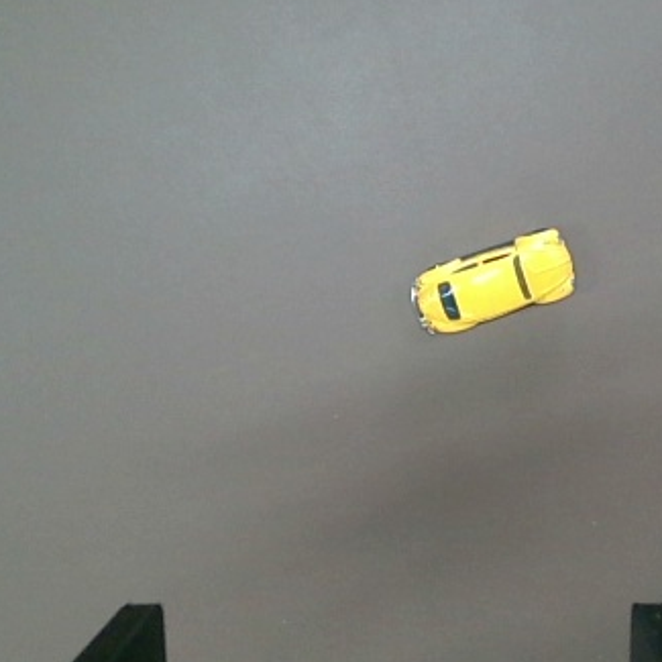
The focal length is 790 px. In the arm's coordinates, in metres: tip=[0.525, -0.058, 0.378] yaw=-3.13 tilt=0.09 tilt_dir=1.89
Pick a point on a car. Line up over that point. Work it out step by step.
Car: at (491, 286)
Going straight down, the gripper lands at: (419, 313)
Error right in the picture: about 0.048 m
Error up in the picture: about 0.020 m
Picture right, in the arm's axes = (cos(yaw), sin(yaw)) = (cos(-3.13), sin(-3.13)) = (-1.000, -0.012)
Picture up, in the arm's axes = (-sin(yaw), cos(yaw)) = (0.012, -1.000)
Move = error right * picture right + error up * picture up = 0.048 * (-1.000, -0.012) + 0.020 * (0.012, -1.000) = (-0.048, -0.021) m
Target = tip + move = (0.525, -0.058) + (-0.048, -0.021) = (0.477, -0.079) m
Distance to move = sqrt((-0.048)^2 + (-0.021)^2) = 0.052 m
Lined up already (within 0.02 m)? 0.052 >= 0.02, so no
